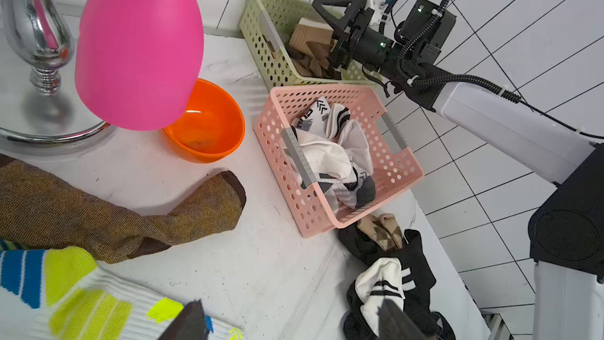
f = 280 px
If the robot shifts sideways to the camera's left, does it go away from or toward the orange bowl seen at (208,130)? toward
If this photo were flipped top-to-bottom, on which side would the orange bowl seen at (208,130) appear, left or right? left
